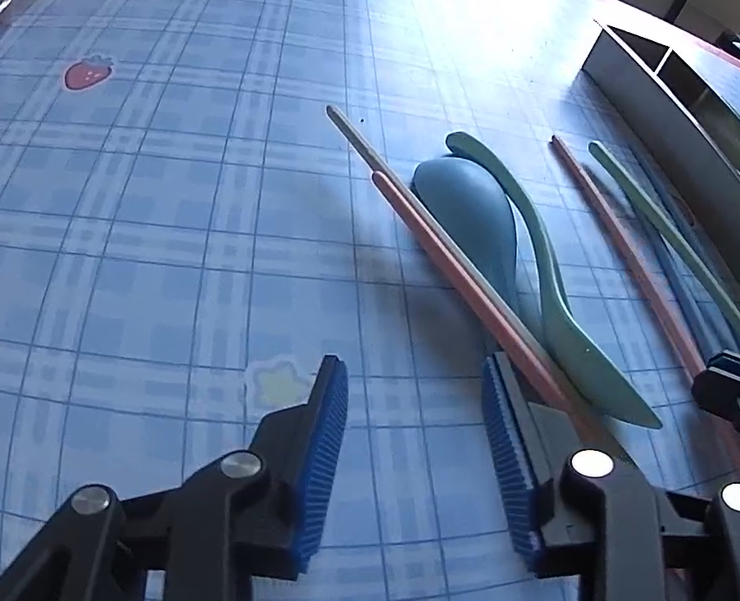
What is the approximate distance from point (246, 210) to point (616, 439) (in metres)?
0.15

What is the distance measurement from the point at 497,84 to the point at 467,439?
0.22m

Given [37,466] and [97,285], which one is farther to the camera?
[97,285]

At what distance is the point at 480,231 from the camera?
6.80 inches

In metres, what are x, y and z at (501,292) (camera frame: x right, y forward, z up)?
(0.045, 0.169, 0.002)

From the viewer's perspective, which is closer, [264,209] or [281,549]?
[281,549]

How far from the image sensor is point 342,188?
19.2 cm

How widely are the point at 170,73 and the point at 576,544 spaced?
9.37 inches

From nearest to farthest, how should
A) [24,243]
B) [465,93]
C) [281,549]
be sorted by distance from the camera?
[281,549], [24,243], [465,93]

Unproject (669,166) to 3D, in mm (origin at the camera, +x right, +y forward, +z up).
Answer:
(185, 265, 80)

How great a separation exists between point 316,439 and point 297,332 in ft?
0.22

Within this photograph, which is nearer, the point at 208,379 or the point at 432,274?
the point at 208,379

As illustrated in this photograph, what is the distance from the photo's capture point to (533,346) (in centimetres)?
15.4

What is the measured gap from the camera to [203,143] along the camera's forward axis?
18.8 centimetres

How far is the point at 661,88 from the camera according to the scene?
9.99 inches

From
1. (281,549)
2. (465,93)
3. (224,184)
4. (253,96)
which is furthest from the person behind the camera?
(465,93)

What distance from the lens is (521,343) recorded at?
15.2 centimetres

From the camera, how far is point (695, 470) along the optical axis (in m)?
0.15

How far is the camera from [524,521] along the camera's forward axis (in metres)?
0.07

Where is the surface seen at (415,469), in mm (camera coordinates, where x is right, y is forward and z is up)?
(12, 137, -48)

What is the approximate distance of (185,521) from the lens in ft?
0.22

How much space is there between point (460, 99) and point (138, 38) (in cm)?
17.8

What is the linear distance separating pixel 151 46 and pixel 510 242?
20.1cm
